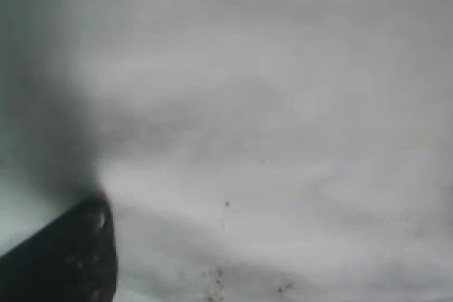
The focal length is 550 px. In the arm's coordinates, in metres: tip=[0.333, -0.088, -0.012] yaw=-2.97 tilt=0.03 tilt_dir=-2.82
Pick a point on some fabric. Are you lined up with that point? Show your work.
Fabric: at (259, 40)
Where the gripper would land: (290, 213)
Error right in the image: about -0.008 m
Error up in the image: about 0.042 m
Image right, in the arm's axes = (cos(yaw), sin(yaw)) = (cos(-2.97), sin(-2.97)) = (-0.985, -0.171)
Image up, in the arm's axes = (-sin(yaw), cos(yaw)) = (0.171, -0.985)
Move = error right * image right + error up * image up = -0.008 * (-0.985, -0.171) + 0.042 * (0.171, -0.985) = (0.015, -0.040) m
New position = tip + move = (0.333, -0.088) + (0.015, -0.040) = (0.348, -0.128) m
Distance to move = sqrt(0.015^2 + (-0.040)^2) = 0.043 m
Lined up (within 0.02 m)? 0.043 >= 0.02, so no
